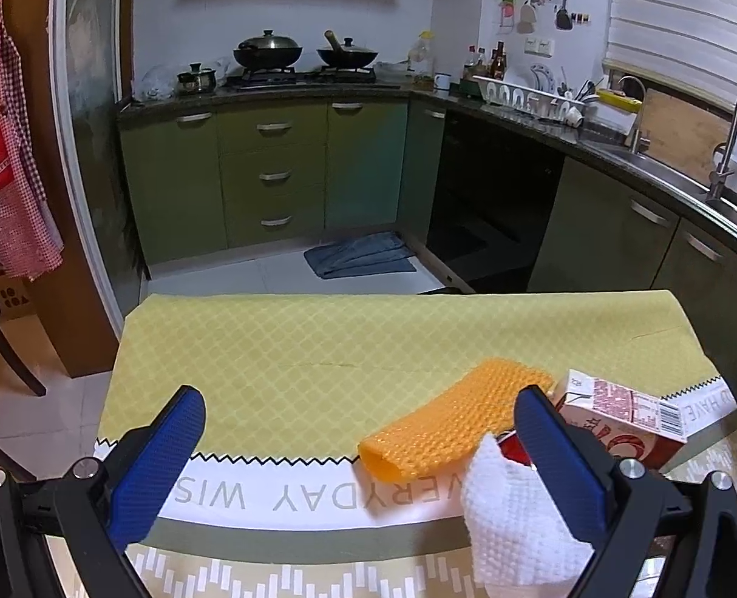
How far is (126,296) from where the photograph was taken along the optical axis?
3.618ft

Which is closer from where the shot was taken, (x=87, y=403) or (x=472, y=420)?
(x=472, y=420)

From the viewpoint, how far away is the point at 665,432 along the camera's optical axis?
0.188m

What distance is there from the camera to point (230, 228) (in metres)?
1.540

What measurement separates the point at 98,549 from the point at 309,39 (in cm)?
210.0

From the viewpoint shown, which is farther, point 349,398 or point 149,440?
point 349,398

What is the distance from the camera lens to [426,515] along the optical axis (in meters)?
0.201

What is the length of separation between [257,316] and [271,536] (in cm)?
18.2

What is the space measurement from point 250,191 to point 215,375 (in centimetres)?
137.3

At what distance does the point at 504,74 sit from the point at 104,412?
1.931 meters

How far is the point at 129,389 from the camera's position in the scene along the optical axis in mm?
244

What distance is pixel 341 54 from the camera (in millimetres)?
1488

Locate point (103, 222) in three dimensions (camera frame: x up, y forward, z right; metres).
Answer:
(0.230, 0.922, -0.814)

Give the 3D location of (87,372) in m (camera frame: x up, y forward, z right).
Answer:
(-0.272, 1.034, -0.992)

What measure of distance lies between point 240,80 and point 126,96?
53.1 centimetres

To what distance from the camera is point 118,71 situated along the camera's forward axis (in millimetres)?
1068

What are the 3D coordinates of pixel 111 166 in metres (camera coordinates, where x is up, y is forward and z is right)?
(0.468, 1.045, -0.919)

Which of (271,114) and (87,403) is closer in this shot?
(87,403)

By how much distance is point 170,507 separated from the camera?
0.608ft

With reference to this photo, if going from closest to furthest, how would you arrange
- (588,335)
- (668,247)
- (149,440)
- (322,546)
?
(149,440) < (322,546) < (588,335) < (668,247)

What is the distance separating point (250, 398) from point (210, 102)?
1.344 m

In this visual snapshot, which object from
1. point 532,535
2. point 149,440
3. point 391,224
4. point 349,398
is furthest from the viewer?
point 391,224

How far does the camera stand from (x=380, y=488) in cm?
21.5
